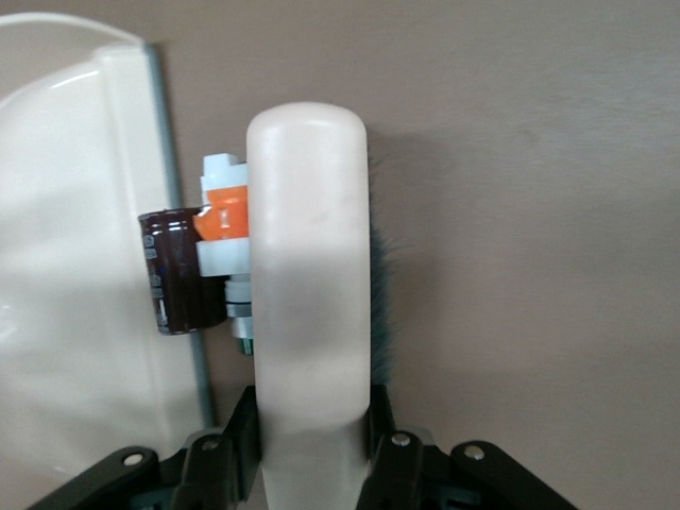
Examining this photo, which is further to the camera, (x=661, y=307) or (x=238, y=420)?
(x=661, y=307)

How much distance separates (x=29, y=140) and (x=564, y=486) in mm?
290

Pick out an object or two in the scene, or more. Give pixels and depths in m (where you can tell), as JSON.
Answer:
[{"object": "orange band", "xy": [225, 221]}, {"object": "dark cylinder", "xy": [182, 271], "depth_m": 0.155}, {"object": "beige brush", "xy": [308, 255], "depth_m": 0.121}]

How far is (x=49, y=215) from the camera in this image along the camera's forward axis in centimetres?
20.1

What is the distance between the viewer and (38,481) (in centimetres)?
22.2

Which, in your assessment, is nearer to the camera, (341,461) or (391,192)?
(341,461)

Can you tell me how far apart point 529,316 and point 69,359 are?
0.22m

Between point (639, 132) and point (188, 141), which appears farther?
point (188, 141)

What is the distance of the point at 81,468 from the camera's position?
0.21m

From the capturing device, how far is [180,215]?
15.2 cm

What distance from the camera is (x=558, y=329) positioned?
163mm

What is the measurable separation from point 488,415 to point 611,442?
4.8 cm

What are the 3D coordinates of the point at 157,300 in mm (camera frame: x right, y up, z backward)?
(-72, -17, -159)

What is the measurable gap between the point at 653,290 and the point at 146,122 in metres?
0.22

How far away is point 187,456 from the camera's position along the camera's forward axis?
0.361 ft

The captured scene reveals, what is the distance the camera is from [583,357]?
0.16 meters

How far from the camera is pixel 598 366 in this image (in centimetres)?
16.2

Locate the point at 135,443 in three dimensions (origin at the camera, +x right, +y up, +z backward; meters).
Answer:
(-0.104, -0.094, -0.204)
